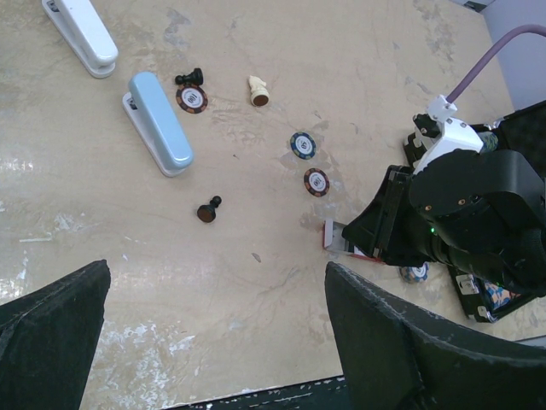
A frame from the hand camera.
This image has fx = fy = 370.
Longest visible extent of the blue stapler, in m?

0.104 meters or so.

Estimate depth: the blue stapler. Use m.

That's 0.371 meters.

